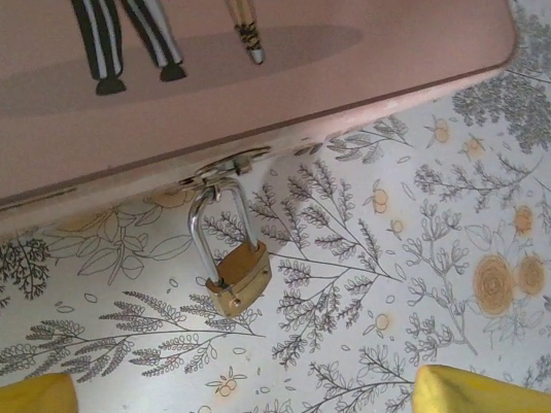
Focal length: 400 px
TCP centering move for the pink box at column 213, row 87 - 0.7 cm left, 6.3 cm up
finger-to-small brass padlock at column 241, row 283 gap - 7.2 cm
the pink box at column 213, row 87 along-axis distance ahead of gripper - 3.3 cm
